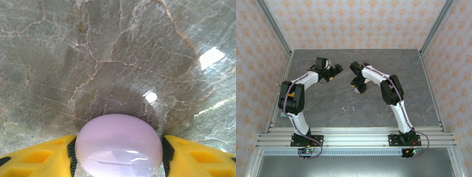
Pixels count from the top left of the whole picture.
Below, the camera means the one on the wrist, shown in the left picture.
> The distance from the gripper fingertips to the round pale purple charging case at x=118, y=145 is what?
around 23 millimeters
